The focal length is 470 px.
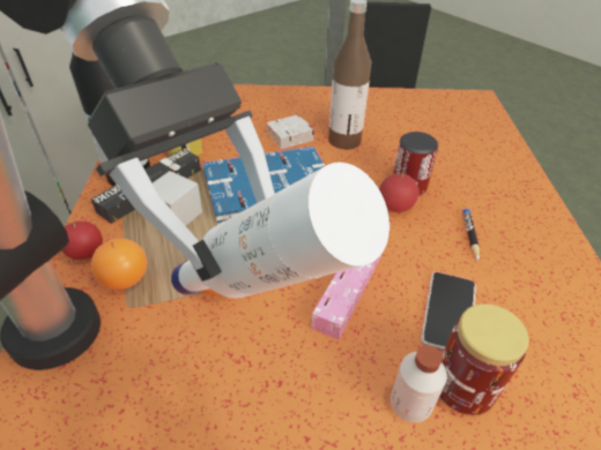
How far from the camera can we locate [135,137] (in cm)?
30.1

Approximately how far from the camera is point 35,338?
25.14 inches

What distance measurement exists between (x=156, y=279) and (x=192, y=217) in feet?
0.49

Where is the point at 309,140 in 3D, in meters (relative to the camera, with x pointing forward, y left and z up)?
(1.071, -0.020, 0.192)

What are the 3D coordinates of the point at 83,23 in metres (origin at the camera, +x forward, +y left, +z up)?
(0.307, 0.137, 0.128)

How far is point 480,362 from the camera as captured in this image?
1.742 feet

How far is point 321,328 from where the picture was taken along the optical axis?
691 millimetres

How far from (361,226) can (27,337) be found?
0.57m

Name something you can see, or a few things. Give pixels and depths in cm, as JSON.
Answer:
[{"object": "jar", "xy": [482, 358], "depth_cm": 52.5}, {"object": "box", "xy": [290, 132], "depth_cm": 104.7}, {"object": "phone", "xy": [445, 307], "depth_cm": 72.7}, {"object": "bottle", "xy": [418, 384], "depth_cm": 54.7}]

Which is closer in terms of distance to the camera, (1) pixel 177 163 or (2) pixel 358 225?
(2) pixel 358 225

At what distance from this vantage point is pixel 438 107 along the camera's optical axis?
1.20 m

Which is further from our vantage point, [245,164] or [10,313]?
[10,313]

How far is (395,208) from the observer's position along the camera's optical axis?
869mm

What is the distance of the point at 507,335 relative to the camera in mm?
539

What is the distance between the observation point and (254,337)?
69.2cm

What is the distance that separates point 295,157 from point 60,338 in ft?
1.80

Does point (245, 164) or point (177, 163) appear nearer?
point (245, 164)

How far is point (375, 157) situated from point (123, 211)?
52.9 cm
